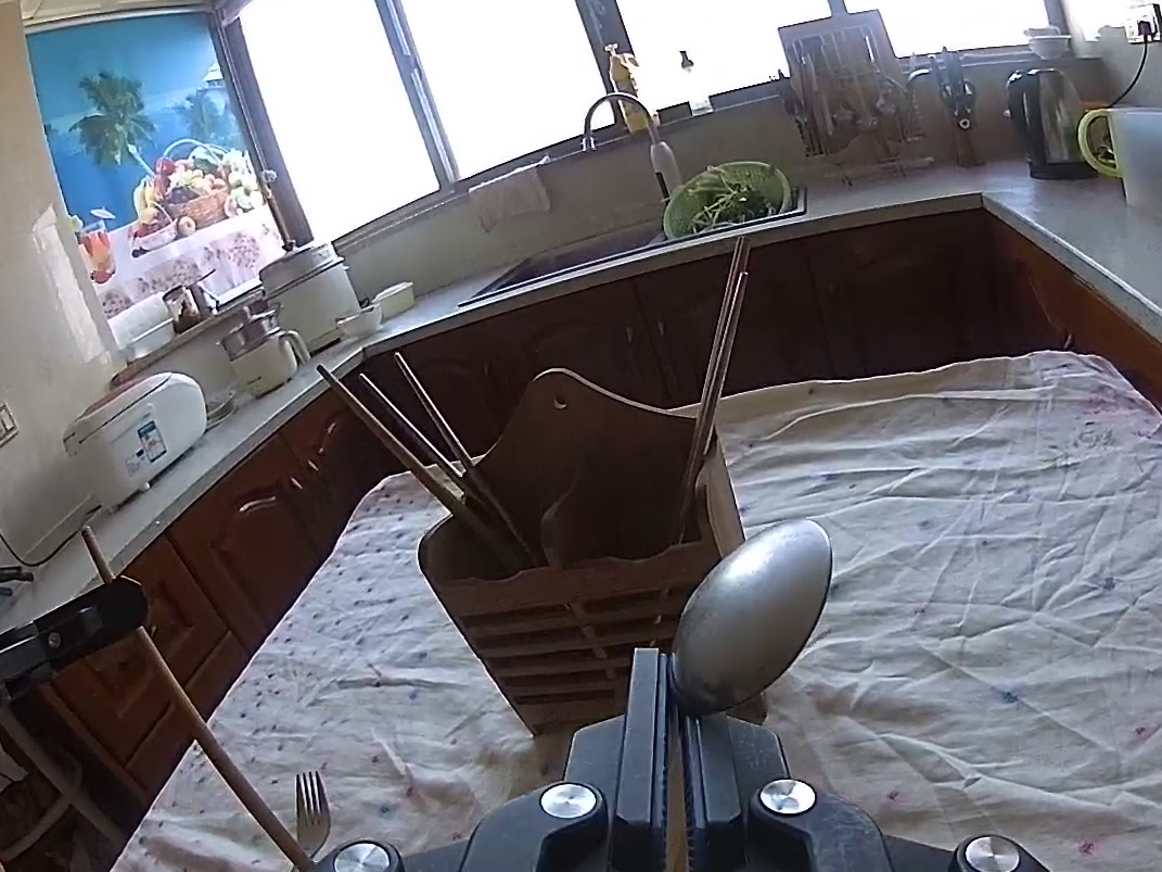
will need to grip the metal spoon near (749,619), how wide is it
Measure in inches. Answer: about 0.8 inches
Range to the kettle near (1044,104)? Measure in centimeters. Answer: about 97.2 centimeters
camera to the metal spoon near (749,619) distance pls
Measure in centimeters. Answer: about 10.2 centimeters
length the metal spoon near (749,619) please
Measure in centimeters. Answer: about 3.8 centimeters
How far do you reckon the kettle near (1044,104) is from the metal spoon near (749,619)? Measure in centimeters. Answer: about 136.5 centimeters
